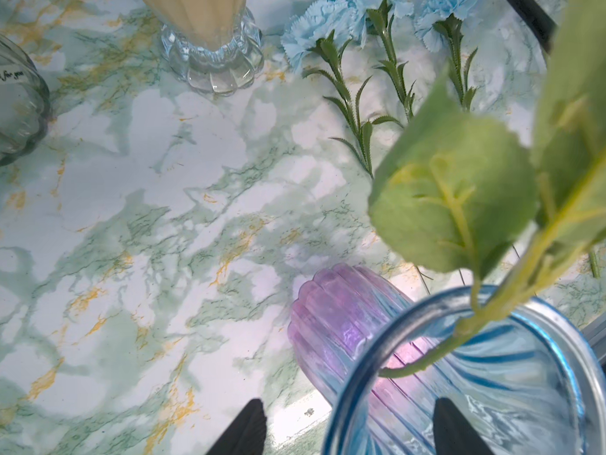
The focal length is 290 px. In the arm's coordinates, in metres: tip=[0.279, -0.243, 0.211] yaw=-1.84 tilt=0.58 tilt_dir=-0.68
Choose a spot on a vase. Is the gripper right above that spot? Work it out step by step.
Vase: pixel (554, 385)
Spot straight below the gripper: (344, 414)
Gap right in the picture: about 0.086 m
Gap up in the picture: about 0.000 m
Picture right, in the arm's axes = (cos(yaw), sin(yaw)) = (cos(-1.84), sin(-1.84)) = (-0.266, -0.964)
Picture up, in the arm's axes = (-sin(yaw), cos(yaw)) = (0.964, -0.266)
Move = gap right * picture right + gap up * picture up = 0.086 * (-0.266, -0.964) + 0.000 * (0.964, -0.266) = (-0.023, -0.083) m
Target = tip + move = (0.279, -0.243) + (-0.023, -0.083) = (0.256, -0.326) m
Length of the move = sqrt((-0.023)^2 + (-0.083)^2) = 0.086 m
Lined up (within 0.02 m)? 0.086 >= 0.02, so no
